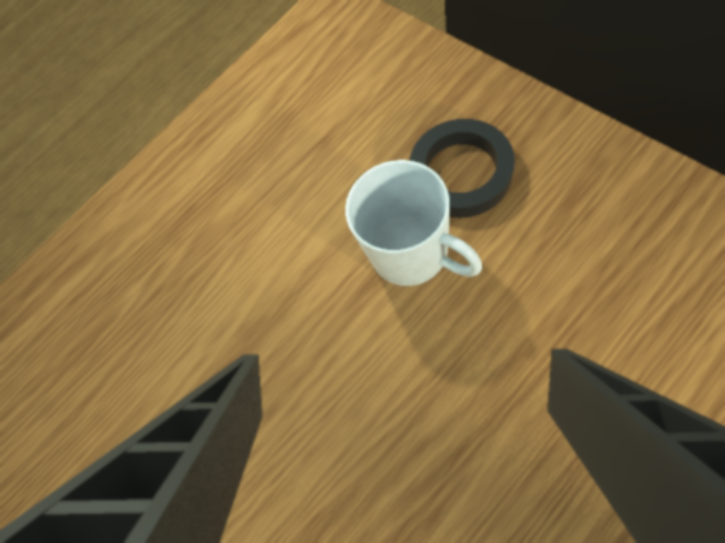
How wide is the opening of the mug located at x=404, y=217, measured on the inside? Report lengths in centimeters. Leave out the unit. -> 8.8
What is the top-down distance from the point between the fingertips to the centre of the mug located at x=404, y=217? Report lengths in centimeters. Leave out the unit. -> 20.1
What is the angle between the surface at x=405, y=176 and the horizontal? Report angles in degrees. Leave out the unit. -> 88
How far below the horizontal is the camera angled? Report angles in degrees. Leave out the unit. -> 66
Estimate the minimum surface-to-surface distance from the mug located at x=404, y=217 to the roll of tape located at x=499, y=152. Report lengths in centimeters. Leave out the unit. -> 0.8
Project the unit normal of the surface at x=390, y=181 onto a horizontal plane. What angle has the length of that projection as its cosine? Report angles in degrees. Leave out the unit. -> 2
